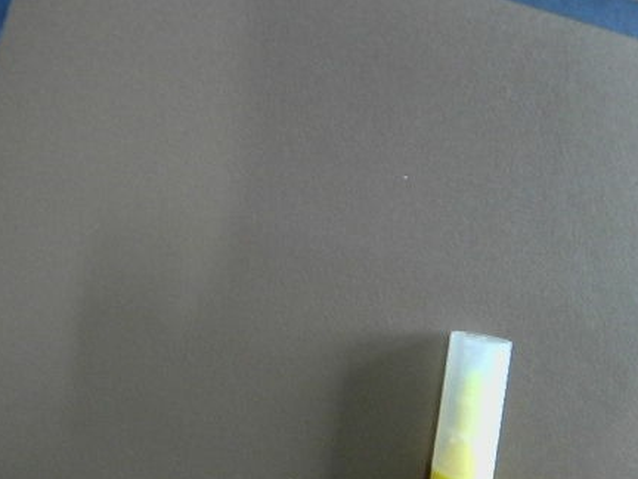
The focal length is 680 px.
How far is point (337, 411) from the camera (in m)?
0.181
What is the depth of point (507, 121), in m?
0.186
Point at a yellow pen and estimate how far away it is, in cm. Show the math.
Pixel: (479, 358)
Opposite edges: (435, 447), (495, 456)
Size in pixels = √((495 − 435)² + (456 − 447)²) = 61 px
Real size ≈ 1.5 cm
Distance from the camera = focal length × real size / size in pixels = 680 × 1.5 / 61 = 16.7 cm
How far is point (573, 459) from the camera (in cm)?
18.7
